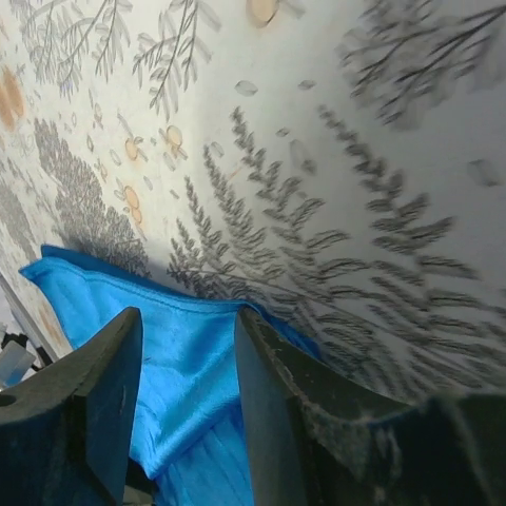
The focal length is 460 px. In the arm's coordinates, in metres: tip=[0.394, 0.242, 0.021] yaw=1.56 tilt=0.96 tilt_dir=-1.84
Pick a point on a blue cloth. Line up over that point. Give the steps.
Blue cloth: pixel (188, 440)
Where the gripper would land: (229, 292)
Error right in the picture: about -0.017 m
Error up in the picture: about -0.109 m
Picture right, in the arm's axes = (cos(yaw), sin(yaw)) = (cos(1.56), sin(1.56)) = (0.011, 1.000)
Picture up, in the arm's axes = (-sin(yaw), cos(yaw)) = (-1.000, 0.011)
Move = error right * picture right + error up * picture up = -0.017 * (0.011, 1.000) + (-0.109) * (-1.000, 0.011) = (0.109, -0.018) m
Goal = tip + move = (0.394, 0.242) + (0.109, -0.018) = (0.503, 0.224) m
Length of the move = sqrt(0.109^2 + (-0.018)^2) = 0.110 m
Lined up to begin with (within 0.02 m)? 0.110 >= 0.02, so no
